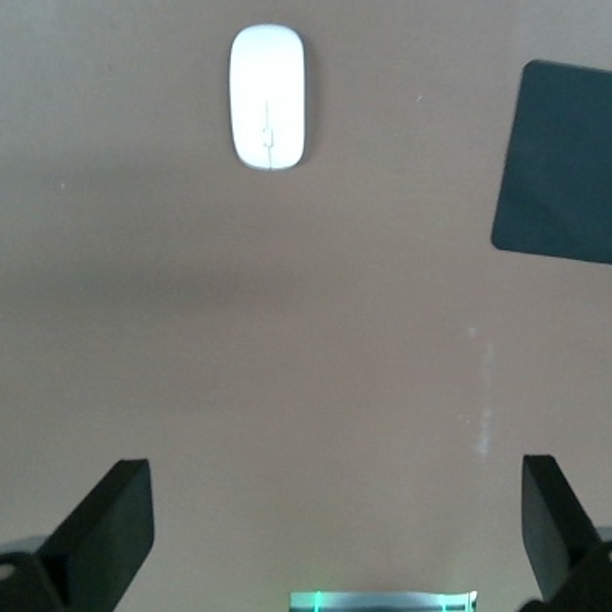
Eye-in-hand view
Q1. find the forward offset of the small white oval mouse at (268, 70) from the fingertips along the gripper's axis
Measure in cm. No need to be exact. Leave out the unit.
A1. 35

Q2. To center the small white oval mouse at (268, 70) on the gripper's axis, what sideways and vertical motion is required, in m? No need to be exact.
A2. 0.08 to the left; 0.16 up

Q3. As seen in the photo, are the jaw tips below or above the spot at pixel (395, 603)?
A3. above

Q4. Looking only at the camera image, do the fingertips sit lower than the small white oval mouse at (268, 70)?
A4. yes

